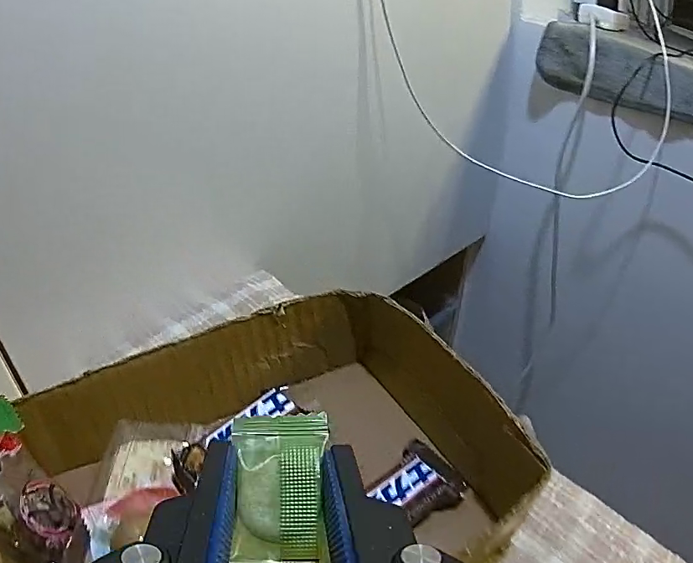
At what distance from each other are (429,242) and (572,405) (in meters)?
0.356

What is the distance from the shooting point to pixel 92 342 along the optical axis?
351 millimetres

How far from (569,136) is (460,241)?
0.687ft

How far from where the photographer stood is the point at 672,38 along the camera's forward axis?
883 millimetres

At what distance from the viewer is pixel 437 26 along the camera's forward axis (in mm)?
478

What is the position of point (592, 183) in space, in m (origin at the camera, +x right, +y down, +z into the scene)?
(0.312, -0.128, 0.591)

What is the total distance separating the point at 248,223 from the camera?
16.51 inches

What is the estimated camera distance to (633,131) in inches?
20.50

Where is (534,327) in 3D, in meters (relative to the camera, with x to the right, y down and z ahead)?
(0.287, 0.064, 0.748)

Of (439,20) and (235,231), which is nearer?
(235,231)

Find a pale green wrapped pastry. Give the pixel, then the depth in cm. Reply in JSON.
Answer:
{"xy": [280, 503], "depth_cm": 11.9}

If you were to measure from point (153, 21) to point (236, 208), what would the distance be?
16.5cm

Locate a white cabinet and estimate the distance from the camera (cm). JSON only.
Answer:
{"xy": [144, 92], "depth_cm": 30.3}

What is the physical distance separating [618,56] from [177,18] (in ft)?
1.539

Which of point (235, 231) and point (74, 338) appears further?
point (235, 231)

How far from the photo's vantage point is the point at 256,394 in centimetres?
30.9

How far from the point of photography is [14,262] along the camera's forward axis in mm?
282

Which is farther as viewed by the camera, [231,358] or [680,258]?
[680,258]

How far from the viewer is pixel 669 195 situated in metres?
0.520
